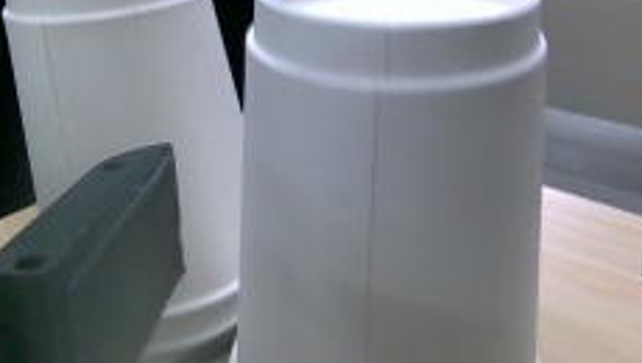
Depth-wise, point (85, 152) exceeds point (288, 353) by two inches.
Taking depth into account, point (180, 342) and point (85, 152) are three inches apart.
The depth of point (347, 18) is four inches.
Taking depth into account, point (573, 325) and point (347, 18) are thirteen inches apart.
